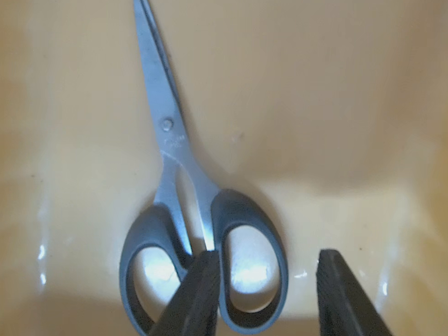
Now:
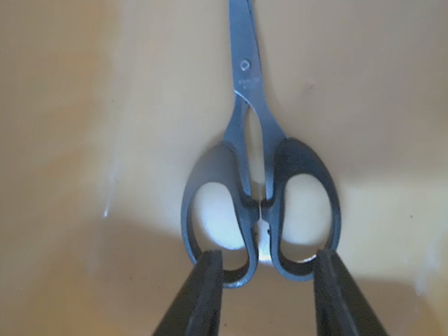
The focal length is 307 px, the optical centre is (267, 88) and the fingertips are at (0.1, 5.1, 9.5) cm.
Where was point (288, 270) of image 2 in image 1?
[240, 323]
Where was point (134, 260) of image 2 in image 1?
[77, 334]
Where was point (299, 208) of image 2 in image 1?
[243, 258]
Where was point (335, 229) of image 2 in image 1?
[283, 274]
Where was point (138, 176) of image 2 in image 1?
[70, 249]
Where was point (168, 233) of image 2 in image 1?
[109, 302]
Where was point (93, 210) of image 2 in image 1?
[26, 291]
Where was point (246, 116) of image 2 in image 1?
[176, 173]
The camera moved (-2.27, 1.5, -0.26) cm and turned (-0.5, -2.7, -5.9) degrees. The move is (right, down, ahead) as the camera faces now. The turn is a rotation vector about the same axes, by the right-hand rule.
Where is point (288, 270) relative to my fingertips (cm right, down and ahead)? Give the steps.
Same point in image 1: (240, 323)
Lens distortion: small
With the camera's turn undone = (240, 323) rotated by (0.5, 2.7, 5.9) degrees = (231, 314)
Disparity in x = 231 − 288 = -57 px
Pixels from centre = 231 − 267 = -36 px
Depth = (focal length × move right − pixels from centre × move ahead) ÷ disparity = (307 × (-2.27) − (-36) × (-0.26)) ÷ (-57) = (-696.89 − 9.36) ÷ (-57) = -706.25 ÷ (-57) = 12.4 cm
Right of the camera ≈ 0.8 cm
Down from the camera ≈ 6.8 cm
From the fingertips = (right, down, depth) − fingertips = (0.8, 6.8, 12.4) − (0.1, 5.1, 9.5) = (0.7, 1.7, 2.9) cm
Would closing now pinch that exact spot? no
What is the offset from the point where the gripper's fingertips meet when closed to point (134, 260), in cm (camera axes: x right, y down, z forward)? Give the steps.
Same point in image 1: (77, 334)
Lens distortion: small
With the camera's turn undone = (77, 334) rotated by (0.5, 2.7, 5.9) degrees = (75, 303)
Disparity in x = 75 − 134 = -59 px
Pixels from centre = 75 − 267 = -192 px
Depth = (focal length × move right − pixels from centre × move ahead) ÷ disparity = (307 × (-2.27) − (-192) × (-0.26)) ÷ (-59) = (-696.89 − 49.92) ÷ (-59) = -746.81 ÷ (-59) = 12.7 cm
Right of the camera ≈ -5.5 cm
Down from the camera ≈ 6.6 cm
From the fingertips = (right, down, depth) − fingertips = (-5.5, 6.6, 12.7) − (0.1, 5.1, 9.5) = (-5.6, 1.5, 3.2) cm
Would closing now pinch that exact spot? no
